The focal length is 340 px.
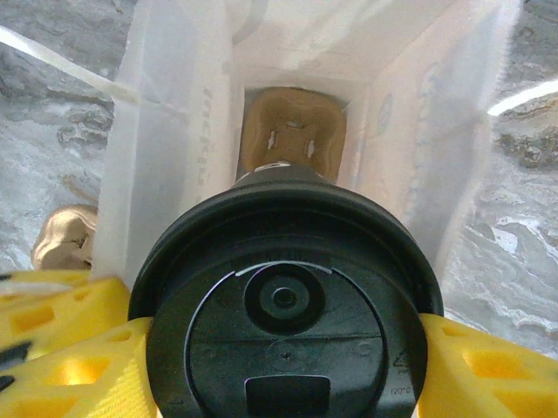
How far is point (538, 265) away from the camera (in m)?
0.381

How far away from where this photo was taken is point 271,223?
0.268ft

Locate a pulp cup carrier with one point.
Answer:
(292, 131)

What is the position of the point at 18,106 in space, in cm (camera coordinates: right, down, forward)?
(-36.4, -14.3, 46.9)

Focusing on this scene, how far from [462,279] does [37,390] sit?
42.1 centimetres

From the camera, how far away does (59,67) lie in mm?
460

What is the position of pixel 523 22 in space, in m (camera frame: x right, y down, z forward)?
(0.274, -0.211, 0.380)

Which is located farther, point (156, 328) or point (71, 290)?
point (71, 290)

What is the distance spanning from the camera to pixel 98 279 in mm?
125

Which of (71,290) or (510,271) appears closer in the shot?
(71,290)

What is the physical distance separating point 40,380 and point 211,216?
0.048 m

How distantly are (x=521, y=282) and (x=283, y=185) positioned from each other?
41.6 cm

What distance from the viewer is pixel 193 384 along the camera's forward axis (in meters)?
0.083

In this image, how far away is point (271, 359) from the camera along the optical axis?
0.268 ft

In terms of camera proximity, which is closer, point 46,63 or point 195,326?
point 195,326

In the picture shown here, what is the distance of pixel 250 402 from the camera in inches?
3.34

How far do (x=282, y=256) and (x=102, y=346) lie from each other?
1.81 inches

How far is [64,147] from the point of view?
0.460 metres

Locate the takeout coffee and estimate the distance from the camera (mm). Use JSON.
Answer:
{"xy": [283, 253], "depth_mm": 73}
